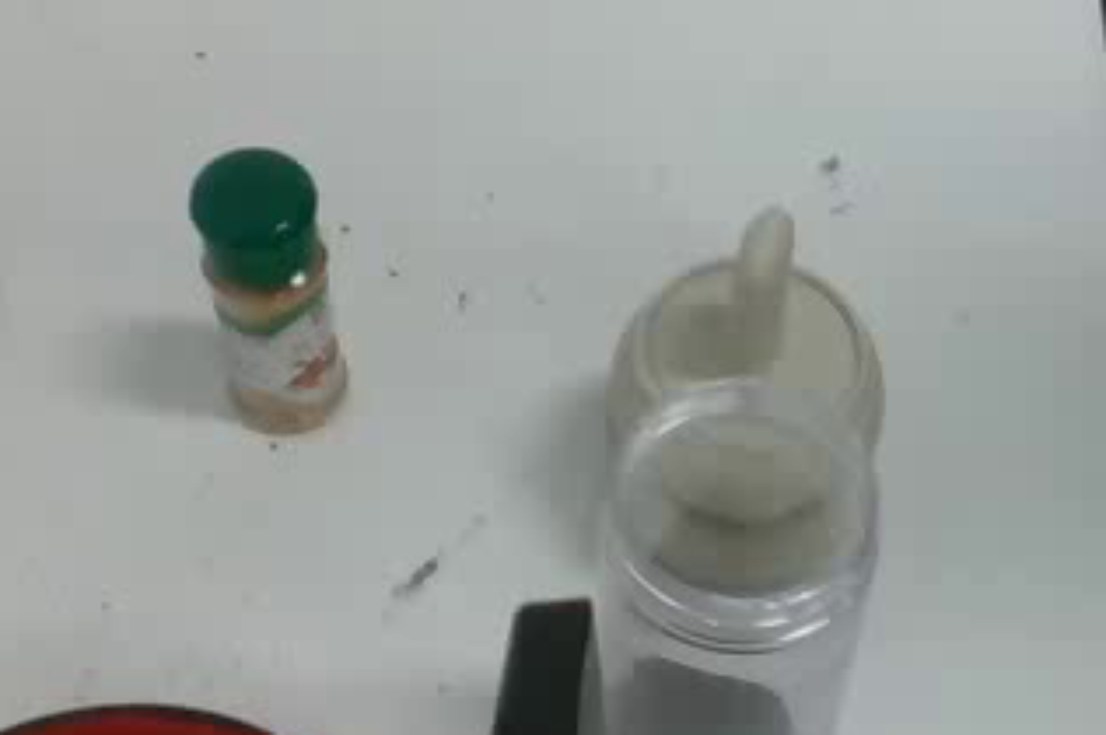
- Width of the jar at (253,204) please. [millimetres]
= 32
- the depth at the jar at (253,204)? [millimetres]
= 608
